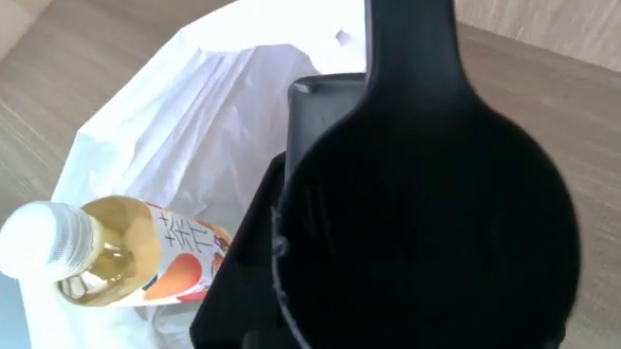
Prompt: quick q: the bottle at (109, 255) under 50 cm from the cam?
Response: Yes.

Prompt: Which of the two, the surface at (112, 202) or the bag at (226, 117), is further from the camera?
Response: The bag at (226, 117).

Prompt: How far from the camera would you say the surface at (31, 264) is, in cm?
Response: 17.5 cm.

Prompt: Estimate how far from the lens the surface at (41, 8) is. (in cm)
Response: 52.9 cm.

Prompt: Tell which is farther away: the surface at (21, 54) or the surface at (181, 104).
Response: The surface at (21, 54).

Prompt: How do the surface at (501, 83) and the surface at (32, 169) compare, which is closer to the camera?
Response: The surface at (501, 83).

